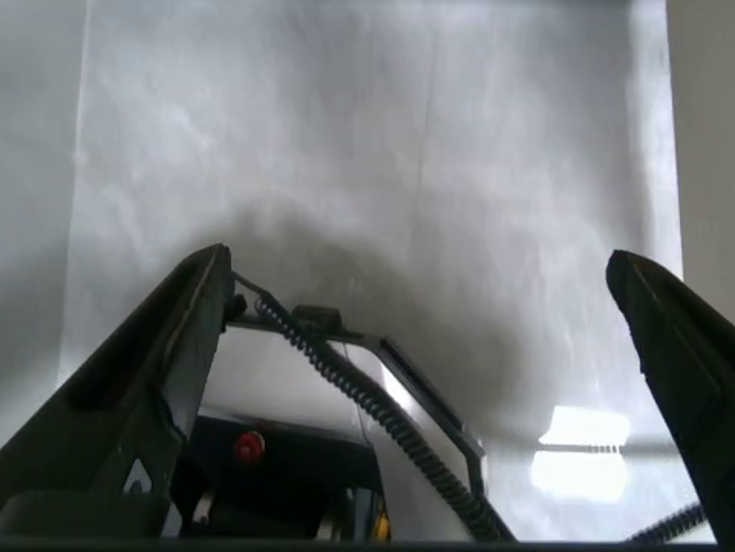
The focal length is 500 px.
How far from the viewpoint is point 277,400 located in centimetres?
49.7

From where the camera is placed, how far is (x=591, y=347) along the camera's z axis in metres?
0.666

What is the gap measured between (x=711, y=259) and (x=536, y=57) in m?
0.336

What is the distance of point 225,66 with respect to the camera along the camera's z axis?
2.456 feet

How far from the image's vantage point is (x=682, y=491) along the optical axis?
65.2 cm

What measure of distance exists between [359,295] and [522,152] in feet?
0.979

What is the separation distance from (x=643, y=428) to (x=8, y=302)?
0.911 meters

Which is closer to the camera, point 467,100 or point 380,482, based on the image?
point 380,482

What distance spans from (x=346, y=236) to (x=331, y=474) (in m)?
0.342

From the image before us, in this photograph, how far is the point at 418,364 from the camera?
71.8cm

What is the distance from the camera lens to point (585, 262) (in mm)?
659

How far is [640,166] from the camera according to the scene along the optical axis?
63.3 cm

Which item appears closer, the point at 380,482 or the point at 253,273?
the point at 380,482

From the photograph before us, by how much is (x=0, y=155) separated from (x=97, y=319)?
278mm

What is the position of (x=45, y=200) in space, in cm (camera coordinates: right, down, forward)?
(-49.2, -11.6, 78.2)

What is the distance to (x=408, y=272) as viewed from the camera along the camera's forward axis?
71.1cm

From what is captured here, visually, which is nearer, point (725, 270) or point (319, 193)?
point (725, 270)

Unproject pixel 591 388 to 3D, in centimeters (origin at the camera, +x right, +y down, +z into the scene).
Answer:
(30.2, 15.2, 66.8)

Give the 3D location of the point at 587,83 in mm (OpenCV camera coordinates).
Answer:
(283, -248, 637)

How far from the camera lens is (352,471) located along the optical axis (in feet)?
1.604

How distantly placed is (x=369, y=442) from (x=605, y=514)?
414 millimetres
